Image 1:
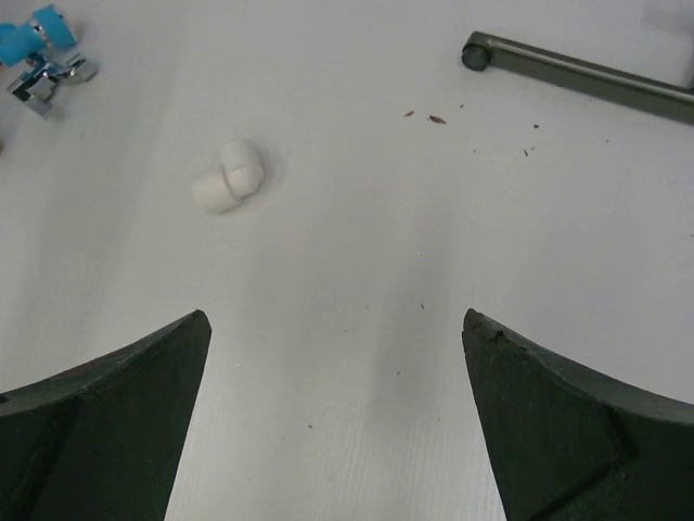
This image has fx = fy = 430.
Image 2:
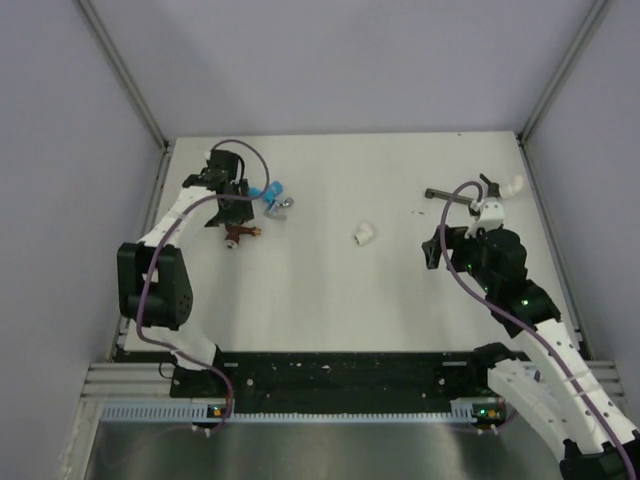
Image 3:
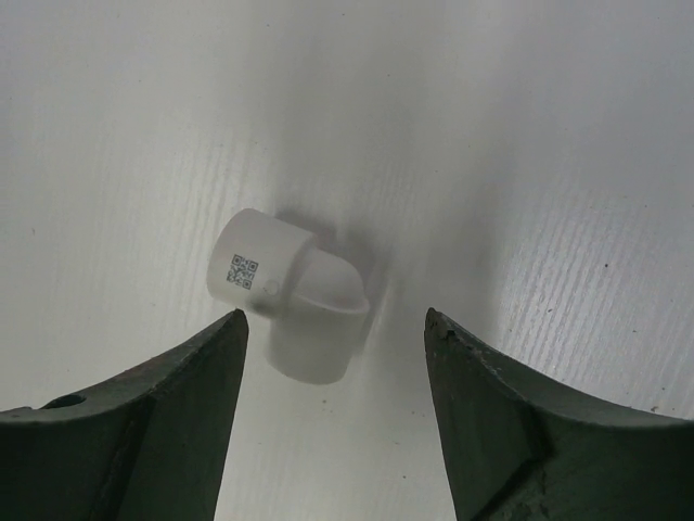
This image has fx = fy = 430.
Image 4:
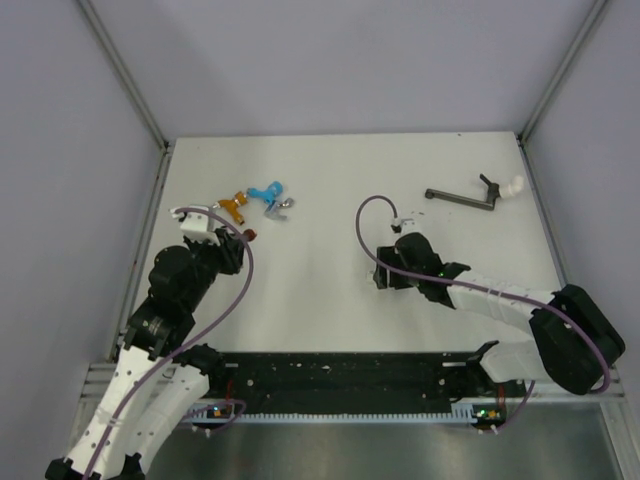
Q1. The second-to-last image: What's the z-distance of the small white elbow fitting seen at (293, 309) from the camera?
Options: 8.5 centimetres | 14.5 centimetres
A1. 14.5 centimetres

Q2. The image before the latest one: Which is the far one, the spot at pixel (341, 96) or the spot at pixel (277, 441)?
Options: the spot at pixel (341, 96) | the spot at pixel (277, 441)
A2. the spot at pixel (277, 441)

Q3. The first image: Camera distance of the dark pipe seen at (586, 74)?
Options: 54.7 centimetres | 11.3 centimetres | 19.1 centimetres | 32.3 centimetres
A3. 32.3 centimetres

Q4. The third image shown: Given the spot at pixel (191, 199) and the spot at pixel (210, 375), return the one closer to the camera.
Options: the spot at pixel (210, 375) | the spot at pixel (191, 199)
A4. the spot at pixel (210, 375)

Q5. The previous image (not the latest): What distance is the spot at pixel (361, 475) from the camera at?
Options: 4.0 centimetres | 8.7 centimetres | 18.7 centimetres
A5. 18.7 centimetres

